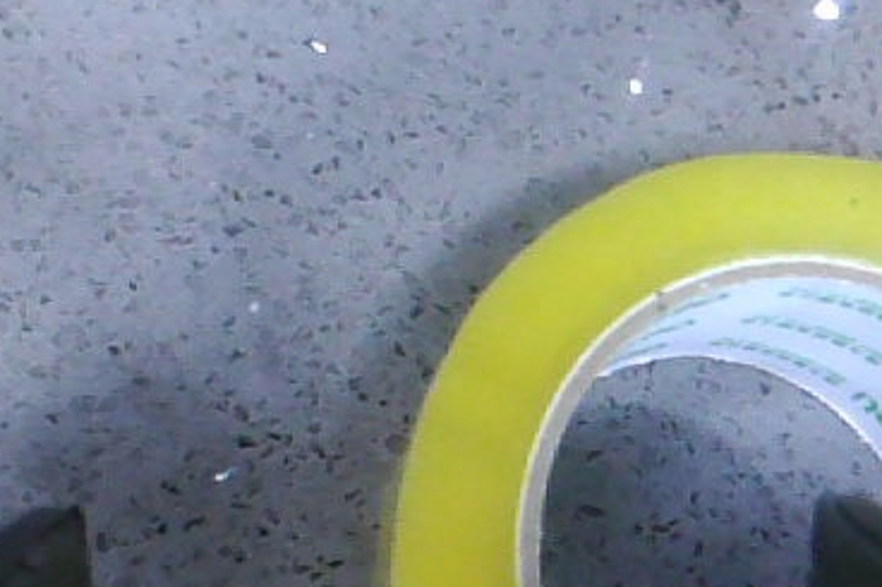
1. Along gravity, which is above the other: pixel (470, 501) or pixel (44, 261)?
Pixel (470, 501).
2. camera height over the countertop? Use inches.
7.4 inches.
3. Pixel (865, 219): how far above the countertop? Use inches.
1.6 inches.
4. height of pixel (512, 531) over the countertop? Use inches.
1.6 inches.
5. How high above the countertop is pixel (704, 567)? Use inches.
0.0 inches.
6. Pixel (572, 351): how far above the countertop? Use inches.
1.6 inches.
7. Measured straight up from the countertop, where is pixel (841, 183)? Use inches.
1.7 inches.
